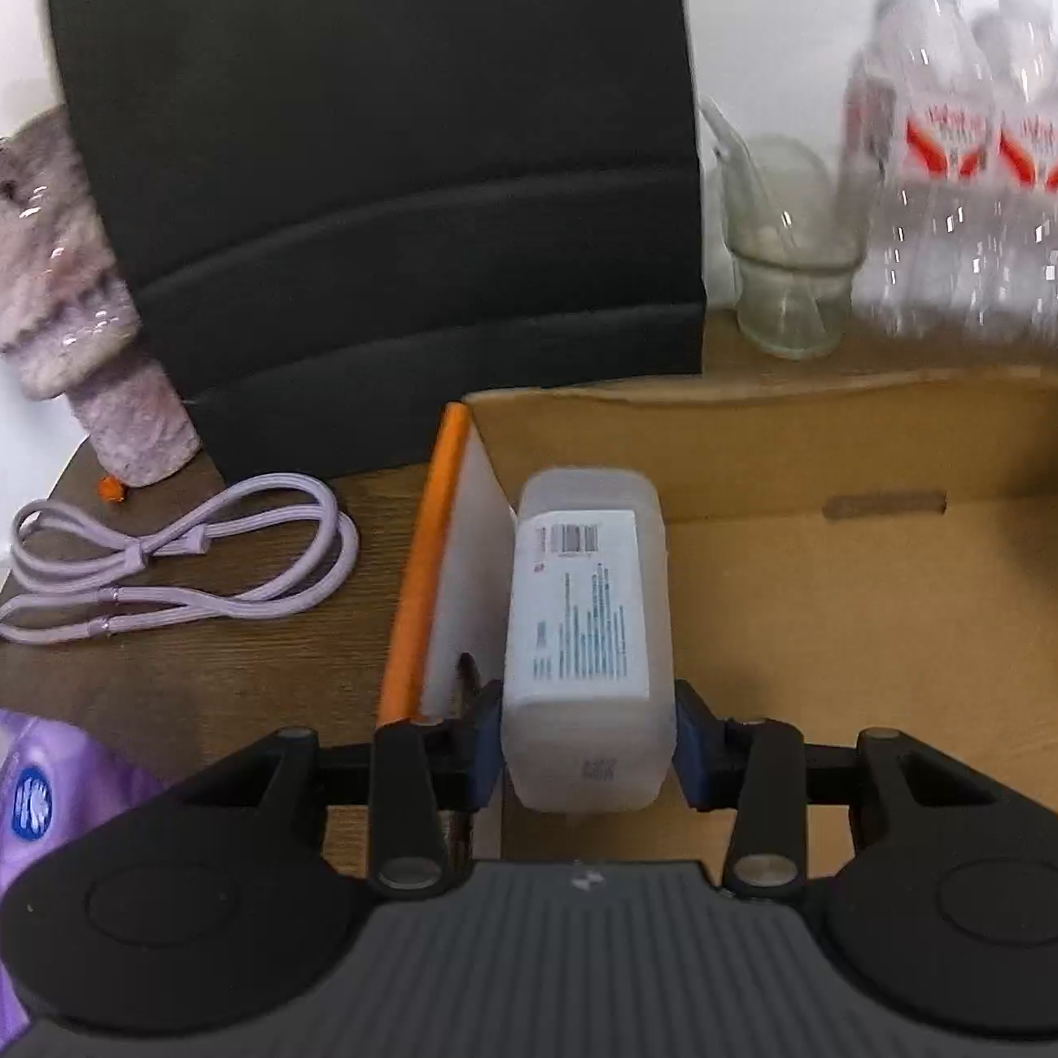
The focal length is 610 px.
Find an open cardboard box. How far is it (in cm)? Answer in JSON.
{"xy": [878, 652], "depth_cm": 19.5}
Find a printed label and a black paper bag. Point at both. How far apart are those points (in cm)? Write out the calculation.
Printed label: pixel (589, 636), depth ≈ 13.4 cm
Black paper bag: pixel (382, 211), depth ≈ 19.7 cm
Difference across the image ≈ 16.8 cm
Depth difference = 19.7 - 13.4 = 6.3 cm
Straight-line distance = sqrt(difference across the image^2 + depth difference^2) = sqrt(16.8^2 + 6.3^2) = 17.9 cm
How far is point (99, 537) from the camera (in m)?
0.271
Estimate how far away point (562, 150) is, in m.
0.184
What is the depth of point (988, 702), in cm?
17.5
